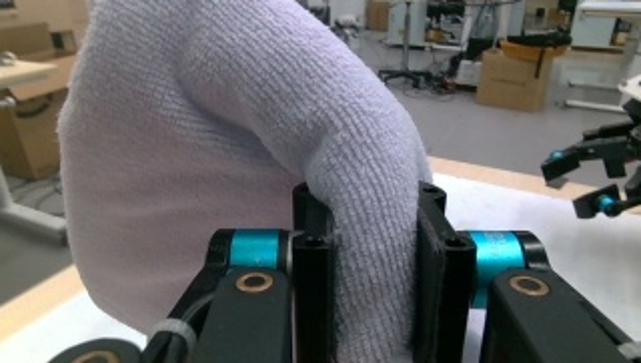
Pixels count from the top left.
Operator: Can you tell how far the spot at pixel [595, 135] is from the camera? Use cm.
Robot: 46.9 cm
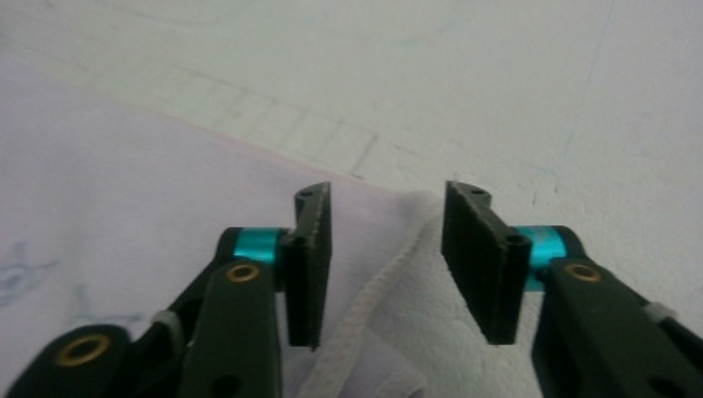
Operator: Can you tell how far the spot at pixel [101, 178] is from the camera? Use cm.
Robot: 17.4 cm
